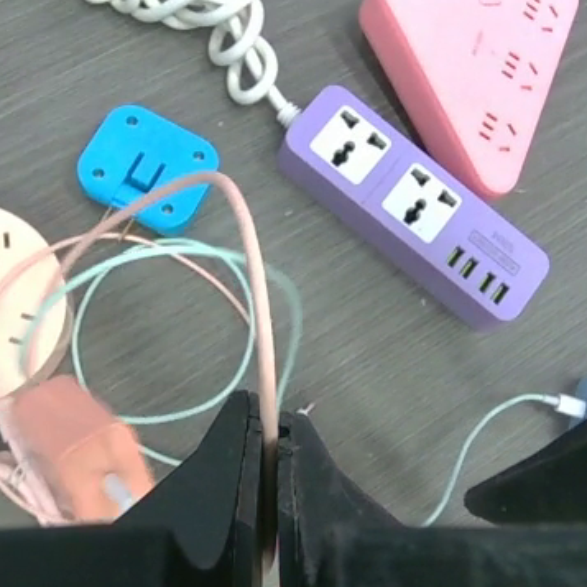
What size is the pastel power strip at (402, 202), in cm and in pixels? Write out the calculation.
Actual span ≈ 15.8 cm
Opposite edges: (298, 116), (525, 304)
Span in the image = √((525 - 298)² + (304 - 116)²) = 295 px
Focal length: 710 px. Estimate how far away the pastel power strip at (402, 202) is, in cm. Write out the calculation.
Depth = focal length · actual span / span in the image = 710 · 15.8 / 295 = 38.0 cm
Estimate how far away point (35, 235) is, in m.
0.35
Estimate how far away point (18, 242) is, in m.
0.34
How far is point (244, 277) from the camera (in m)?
0.39
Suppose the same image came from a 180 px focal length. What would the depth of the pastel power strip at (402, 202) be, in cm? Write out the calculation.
Depth = focal length · actual span / span in the image = 180 · 15.8 / 295 = 9.6 cm
